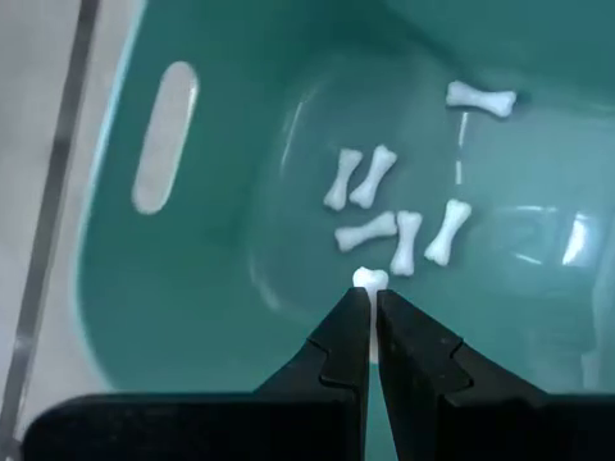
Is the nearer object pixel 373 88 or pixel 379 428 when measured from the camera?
pixel 379 428

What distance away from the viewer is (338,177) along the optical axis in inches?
6.65

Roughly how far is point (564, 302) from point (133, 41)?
161 millimetres

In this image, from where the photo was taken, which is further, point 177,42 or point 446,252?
point 446,252

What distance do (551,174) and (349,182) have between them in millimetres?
76

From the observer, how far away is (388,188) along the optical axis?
0.537 ft

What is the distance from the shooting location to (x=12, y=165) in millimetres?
239

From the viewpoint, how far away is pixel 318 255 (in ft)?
0.568

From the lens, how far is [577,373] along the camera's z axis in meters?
0.140

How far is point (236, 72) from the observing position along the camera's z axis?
14.7cm

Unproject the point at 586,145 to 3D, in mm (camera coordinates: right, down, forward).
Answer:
(100, -31, 141)

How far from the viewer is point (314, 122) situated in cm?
17.5

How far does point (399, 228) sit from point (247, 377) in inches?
3.06

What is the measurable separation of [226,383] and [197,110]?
9.0 centimetres

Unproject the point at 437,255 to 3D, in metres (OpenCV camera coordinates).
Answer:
(0.050, 0.009, 0.155)

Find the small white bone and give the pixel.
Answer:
[367, 277]

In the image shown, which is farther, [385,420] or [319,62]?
[319,62]

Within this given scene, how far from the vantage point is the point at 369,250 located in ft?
0.545
